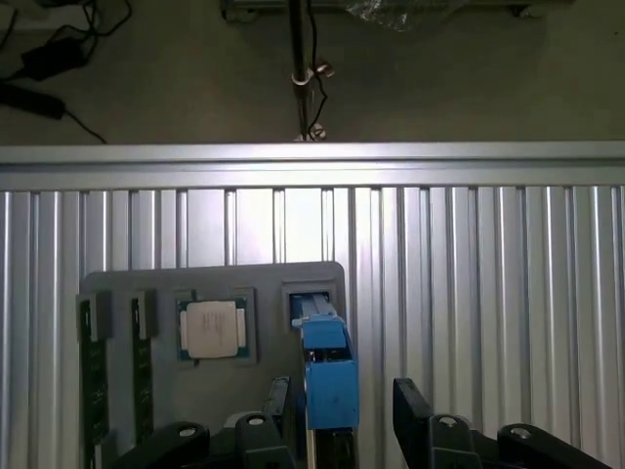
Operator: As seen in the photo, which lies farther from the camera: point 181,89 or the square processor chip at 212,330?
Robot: Point 181,89 is further.
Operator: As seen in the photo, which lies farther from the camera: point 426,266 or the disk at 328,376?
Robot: Point 426,266 is further.
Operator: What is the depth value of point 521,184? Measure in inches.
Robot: The camera is 12.4 inches from point 521,184.
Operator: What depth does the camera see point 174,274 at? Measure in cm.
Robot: It's 29.9 centimetres away.
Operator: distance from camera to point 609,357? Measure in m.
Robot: Point 609,357 sits about 0.309 metres away.
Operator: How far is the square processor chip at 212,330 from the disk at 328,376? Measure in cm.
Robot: About 15.8 centimetres apart.
